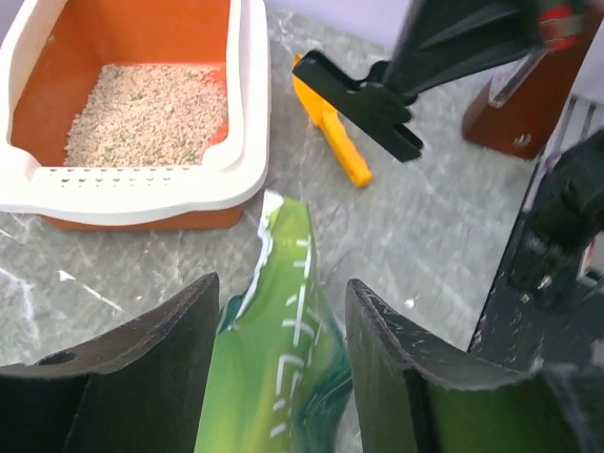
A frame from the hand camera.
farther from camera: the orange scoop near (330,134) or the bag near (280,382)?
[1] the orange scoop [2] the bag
[1] the orange scoop

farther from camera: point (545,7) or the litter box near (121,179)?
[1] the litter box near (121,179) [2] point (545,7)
[1] the litter box near (121,179)

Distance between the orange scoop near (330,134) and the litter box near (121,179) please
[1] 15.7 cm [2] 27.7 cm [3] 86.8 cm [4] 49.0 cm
[2] 27.7 cm

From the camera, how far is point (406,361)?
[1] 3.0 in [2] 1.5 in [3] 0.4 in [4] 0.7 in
[1] 3.0 in

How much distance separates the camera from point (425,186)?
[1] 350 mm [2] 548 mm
[2] 548 mm

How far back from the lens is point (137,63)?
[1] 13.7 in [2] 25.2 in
[2] 25.2 in

